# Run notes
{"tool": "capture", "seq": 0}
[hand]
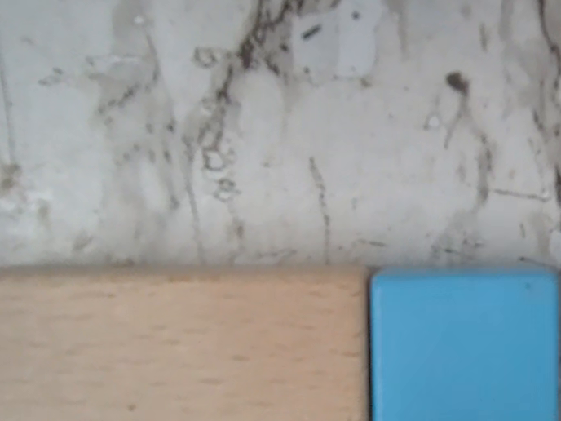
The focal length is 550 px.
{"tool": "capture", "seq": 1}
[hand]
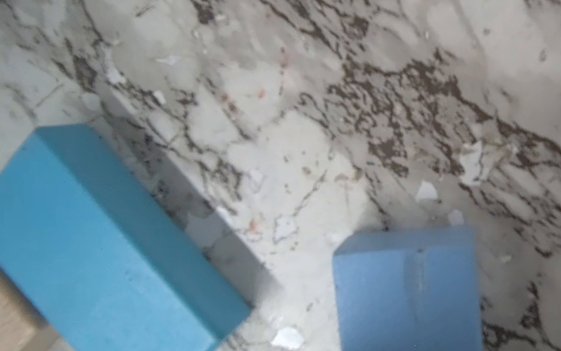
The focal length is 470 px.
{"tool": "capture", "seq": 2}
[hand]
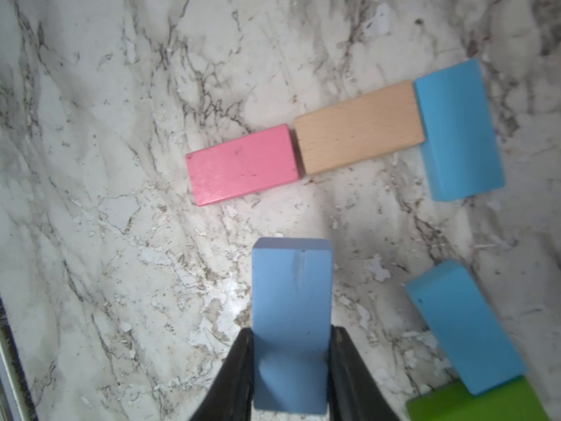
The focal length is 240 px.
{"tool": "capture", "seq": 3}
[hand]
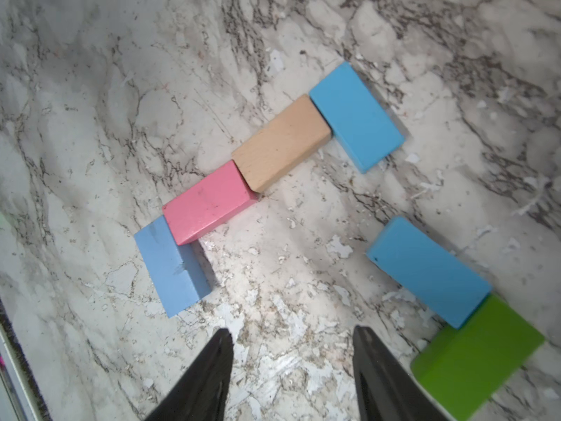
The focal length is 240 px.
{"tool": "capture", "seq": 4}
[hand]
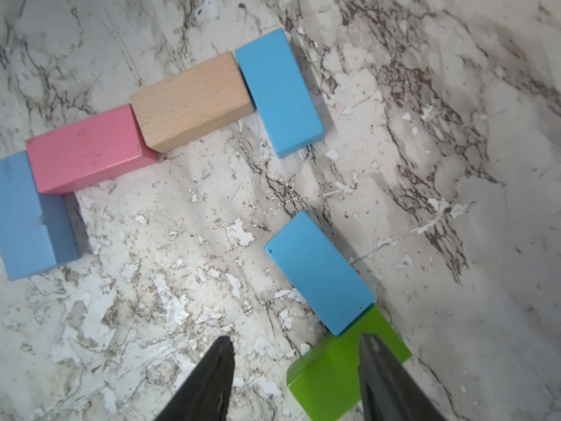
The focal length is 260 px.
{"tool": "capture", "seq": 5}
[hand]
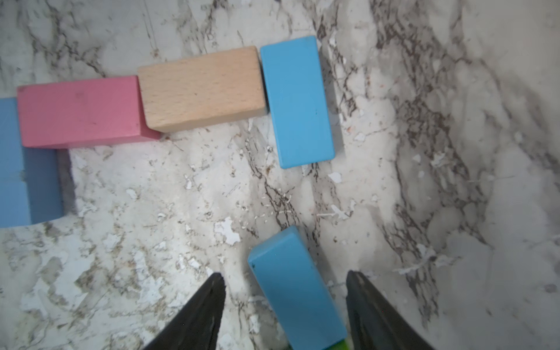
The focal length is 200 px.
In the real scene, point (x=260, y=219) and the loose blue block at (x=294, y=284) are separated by 3.6 cm, point to point.
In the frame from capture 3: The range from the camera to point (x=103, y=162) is 19.7 cm.
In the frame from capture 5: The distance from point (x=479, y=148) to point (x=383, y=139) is 5.5 cm.
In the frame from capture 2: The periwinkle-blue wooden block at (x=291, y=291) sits 8.4 cm from the camera.
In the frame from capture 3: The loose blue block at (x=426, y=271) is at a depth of 12.7 cm.
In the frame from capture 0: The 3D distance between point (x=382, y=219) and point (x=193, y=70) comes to 3.8 cm.
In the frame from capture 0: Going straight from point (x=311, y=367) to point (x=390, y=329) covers 1.3 cm.
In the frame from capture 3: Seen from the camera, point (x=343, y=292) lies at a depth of 15.1 cm.
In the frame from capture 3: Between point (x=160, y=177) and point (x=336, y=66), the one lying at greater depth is point (x=160, y=177).
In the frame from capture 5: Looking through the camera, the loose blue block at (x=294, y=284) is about 10.0 cm away.
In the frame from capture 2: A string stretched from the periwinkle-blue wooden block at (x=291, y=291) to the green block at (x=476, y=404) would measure 12.0 cm.
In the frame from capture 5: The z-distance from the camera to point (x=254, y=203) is 11.3 cm.
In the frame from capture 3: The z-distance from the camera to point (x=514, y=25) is 13.2 cm.
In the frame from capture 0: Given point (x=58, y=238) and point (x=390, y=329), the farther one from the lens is point (x=58, y=238).
